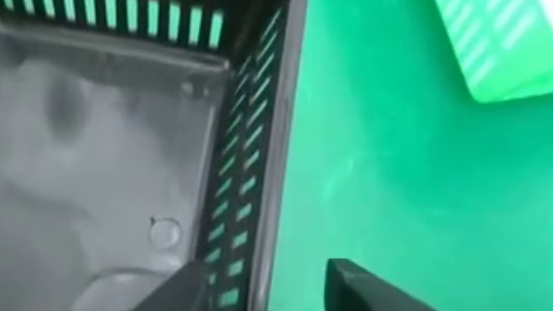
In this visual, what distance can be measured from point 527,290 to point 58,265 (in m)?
0.144

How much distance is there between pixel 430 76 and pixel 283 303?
97 millimetres

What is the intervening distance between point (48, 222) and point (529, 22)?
149mm

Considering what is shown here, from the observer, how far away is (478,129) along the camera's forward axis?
0.193 meters

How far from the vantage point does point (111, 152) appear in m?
0.161

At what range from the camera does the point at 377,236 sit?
17.0cm

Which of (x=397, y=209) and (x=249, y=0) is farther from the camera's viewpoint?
(x=397, y=209)

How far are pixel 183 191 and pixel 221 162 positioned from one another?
0.016 m

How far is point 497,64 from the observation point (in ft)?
0.588

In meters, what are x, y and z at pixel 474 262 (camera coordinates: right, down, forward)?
(0.062, 0.034, 0.173)

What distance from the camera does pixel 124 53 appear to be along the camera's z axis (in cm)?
17.3

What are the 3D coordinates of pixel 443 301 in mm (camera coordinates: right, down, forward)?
(50, 45, 166)

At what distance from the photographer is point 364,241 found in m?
0.169

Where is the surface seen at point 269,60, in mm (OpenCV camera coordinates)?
(-2, -23, 134)

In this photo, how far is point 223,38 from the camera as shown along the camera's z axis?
169mm

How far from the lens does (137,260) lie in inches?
5.92

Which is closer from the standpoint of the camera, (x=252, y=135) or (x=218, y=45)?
(x=252, y=135)

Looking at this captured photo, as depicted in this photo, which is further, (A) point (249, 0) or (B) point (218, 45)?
(B) point (218, 45)

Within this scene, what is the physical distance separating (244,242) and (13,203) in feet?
0.260

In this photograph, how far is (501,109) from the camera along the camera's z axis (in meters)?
0.198

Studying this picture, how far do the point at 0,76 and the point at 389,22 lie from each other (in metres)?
0.136
